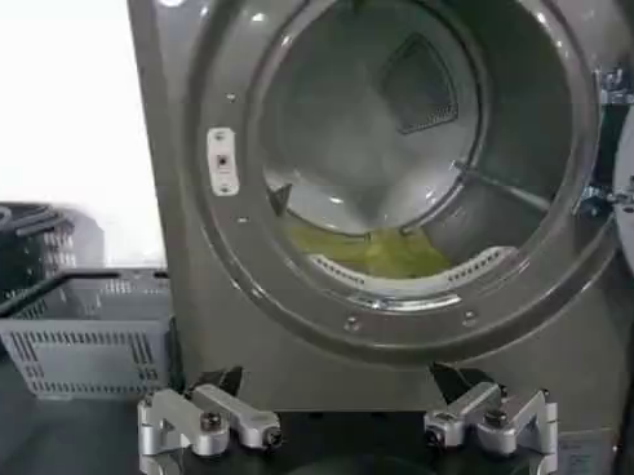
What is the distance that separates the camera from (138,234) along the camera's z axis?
56mm

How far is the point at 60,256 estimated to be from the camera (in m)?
0.055

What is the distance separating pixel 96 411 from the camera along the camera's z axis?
0.126 feet

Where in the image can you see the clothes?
(378, 253)

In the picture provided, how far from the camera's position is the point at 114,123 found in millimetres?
51

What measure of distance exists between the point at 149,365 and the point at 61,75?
3.6cm

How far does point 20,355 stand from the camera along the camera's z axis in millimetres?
38

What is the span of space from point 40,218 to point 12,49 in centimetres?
2.0

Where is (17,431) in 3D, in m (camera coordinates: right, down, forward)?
(-0.026, 0.017, 0.036)

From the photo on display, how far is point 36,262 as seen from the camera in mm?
49

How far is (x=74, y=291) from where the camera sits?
0.046 meters

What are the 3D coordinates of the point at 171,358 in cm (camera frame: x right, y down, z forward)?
(-1.3, 1.1, 3.8)

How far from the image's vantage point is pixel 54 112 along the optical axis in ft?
0.168
